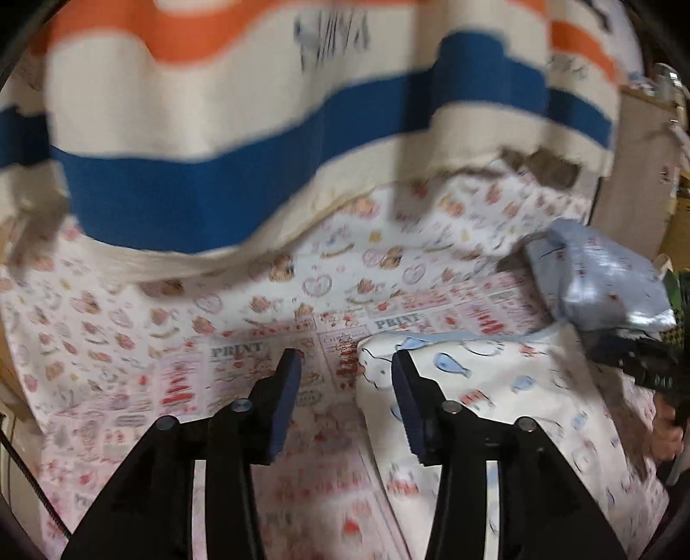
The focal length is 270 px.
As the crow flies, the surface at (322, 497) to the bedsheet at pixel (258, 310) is 8.3 inches.
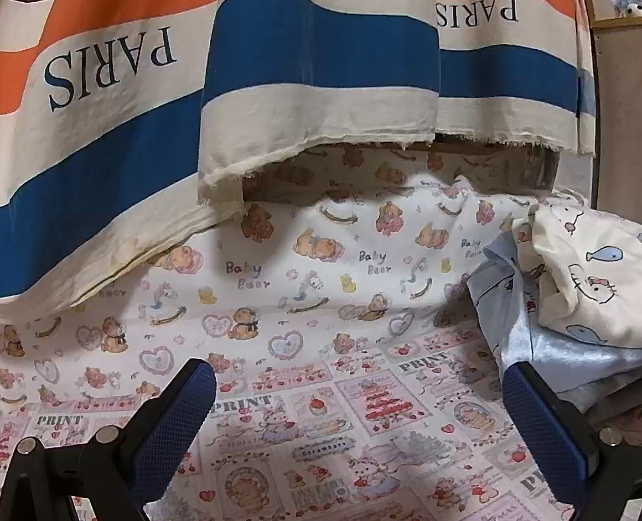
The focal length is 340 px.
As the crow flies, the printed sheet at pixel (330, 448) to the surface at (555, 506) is 6.2 inches.
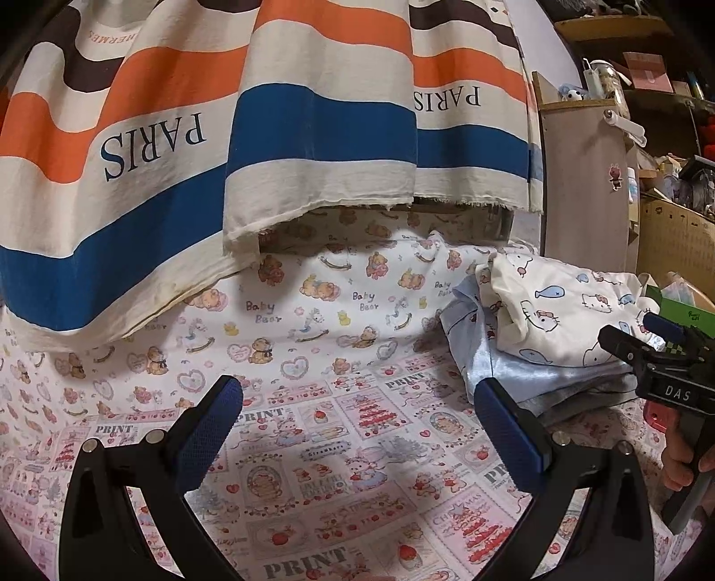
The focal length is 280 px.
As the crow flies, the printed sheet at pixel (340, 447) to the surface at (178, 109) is 13.6 inches.
